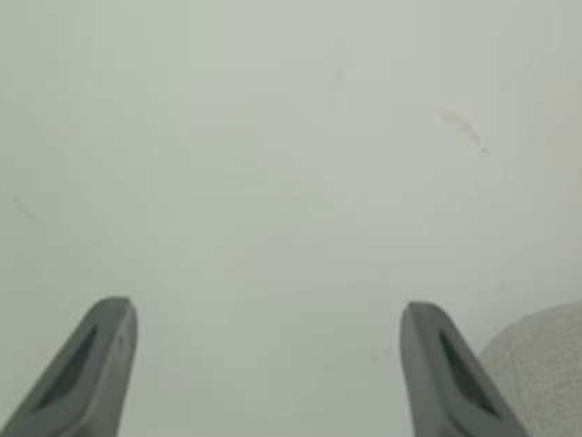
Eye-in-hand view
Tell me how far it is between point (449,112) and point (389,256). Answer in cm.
about 14.3 centimeters

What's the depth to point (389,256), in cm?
about 63.5 centimeters

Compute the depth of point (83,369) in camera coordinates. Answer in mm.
about 90 millimeters

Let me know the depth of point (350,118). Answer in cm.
about 59.5 centimeters

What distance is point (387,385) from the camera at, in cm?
about 68.4 centimeters

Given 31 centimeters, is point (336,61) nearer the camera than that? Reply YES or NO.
NO

